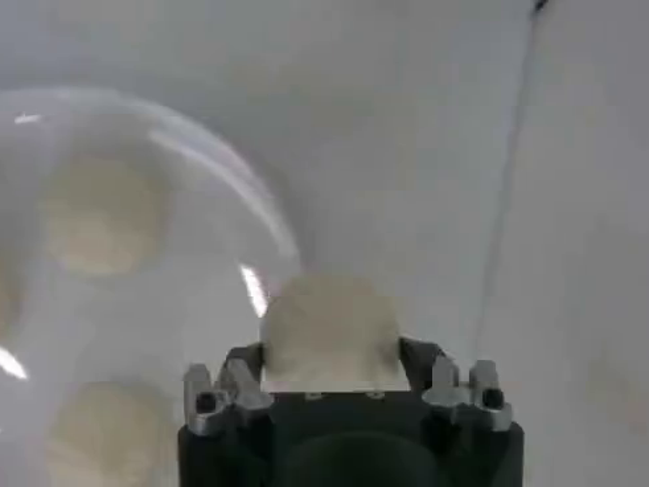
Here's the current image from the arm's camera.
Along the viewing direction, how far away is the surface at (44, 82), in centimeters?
~29.4 centimeters

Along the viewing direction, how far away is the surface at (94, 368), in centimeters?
~30.6 centimeters

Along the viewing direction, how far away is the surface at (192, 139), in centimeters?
~31.3 centimeters

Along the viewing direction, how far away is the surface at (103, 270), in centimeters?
~30.6 centimeters

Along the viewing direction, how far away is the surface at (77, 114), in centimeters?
~28.6 centimeters

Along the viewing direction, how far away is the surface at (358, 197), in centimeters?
~38.4 centimeters

